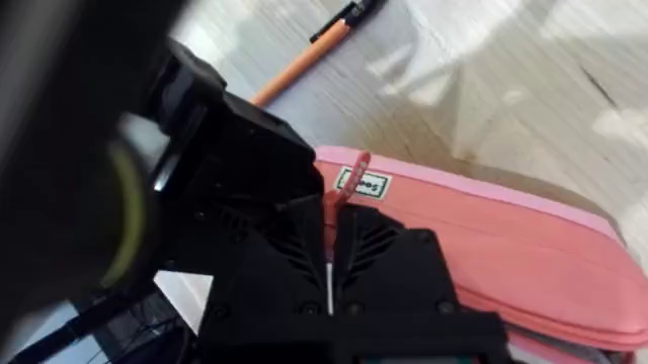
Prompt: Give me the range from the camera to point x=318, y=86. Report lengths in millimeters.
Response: 292

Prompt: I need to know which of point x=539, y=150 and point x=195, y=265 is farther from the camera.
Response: point x=539, y=150

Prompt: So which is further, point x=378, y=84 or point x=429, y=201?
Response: point x=378, y=84

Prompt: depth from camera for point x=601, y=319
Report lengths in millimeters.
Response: 180

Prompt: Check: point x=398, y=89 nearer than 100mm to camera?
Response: Nope

